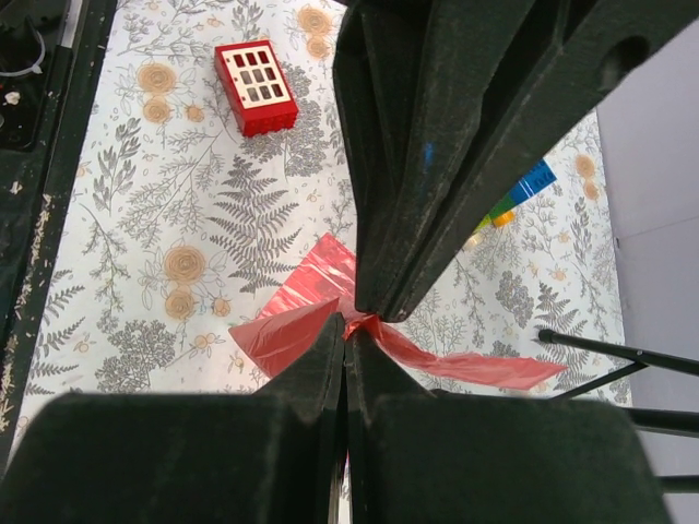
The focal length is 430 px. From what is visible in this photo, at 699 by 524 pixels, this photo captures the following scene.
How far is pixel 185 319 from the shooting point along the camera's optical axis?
0.422m

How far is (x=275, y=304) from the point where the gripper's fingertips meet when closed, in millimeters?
314

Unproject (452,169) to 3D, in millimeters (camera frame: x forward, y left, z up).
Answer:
(94, -22, 21)

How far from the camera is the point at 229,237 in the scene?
0.455m

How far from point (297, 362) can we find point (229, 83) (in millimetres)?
444

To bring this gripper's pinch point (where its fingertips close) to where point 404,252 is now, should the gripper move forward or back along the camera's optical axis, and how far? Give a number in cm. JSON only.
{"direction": "back", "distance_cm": 4.4}

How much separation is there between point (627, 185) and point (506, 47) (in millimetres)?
681

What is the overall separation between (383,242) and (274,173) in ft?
1.323

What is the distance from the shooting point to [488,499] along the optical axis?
0.097 feet

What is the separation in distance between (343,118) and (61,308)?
0.380m

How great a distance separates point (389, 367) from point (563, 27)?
2.93 inches

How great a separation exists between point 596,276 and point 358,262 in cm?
60.0

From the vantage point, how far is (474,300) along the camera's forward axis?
1.749 feet

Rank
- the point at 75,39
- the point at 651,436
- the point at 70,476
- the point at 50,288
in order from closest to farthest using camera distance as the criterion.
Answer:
1. the point at 70,476
2. the point at 50,288
3. the point at 75,39
4. the point at 651,436

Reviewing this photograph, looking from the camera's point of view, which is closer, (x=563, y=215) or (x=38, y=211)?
(x=38, y=211)

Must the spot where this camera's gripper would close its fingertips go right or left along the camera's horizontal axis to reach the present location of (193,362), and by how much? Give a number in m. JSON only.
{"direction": "left", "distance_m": 0.150}

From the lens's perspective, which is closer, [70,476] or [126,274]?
[70,476]

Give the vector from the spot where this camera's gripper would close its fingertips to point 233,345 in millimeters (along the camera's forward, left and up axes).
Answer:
(280, 116, -60)

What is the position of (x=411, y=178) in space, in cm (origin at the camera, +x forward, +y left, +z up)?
(9.5, -1.4, 2.0)

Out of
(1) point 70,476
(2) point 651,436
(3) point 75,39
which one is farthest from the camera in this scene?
(2) point 651,436

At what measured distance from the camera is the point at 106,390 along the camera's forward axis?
38.6cm

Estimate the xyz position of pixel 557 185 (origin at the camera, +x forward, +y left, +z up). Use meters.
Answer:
(0.628, -0.306, 0.120)

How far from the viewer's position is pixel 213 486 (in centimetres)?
3.0

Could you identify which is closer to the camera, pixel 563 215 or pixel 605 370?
pixel 605 370

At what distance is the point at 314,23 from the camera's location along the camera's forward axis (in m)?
0.559

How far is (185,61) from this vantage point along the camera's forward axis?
488 millimetres

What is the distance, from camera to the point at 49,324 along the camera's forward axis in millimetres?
383
